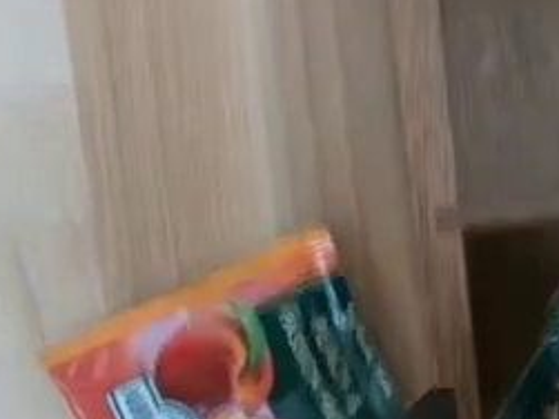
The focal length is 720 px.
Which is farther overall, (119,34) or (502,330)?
(119,34)

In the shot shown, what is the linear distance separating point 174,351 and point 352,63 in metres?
0.080

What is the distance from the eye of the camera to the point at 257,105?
179 millimetres

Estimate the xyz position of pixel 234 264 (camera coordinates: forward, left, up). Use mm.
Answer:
(180, 10, -13)

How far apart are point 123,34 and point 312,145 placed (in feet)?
0.166

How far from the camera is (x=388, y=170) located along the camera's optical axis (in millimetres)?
174

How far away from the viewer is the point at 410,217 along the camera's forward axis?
0.173 metres

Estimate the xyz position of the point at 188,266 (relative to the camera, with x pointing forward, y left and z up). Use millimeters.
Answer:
(182, 21, -14)

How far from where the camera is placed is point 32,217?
0.619 ft

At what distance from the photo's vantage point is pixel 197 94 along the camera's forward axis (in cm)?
18.2

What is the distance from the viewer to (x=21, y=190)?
189 mm

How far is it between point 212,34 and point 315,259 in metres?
0.058

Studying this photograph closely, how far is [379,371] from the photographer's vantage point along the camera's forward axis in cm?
17.0

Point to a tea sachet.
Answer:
(553, 364)

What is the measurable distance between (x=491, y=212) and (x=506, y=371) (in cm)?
3.7

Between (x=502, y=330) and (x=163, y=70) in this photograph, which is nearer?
(x=502, y=330)

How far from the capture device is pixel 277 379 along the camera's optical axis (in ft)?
0.569

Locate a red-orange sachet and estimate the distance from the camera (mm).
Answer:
[226,402], 175 mm
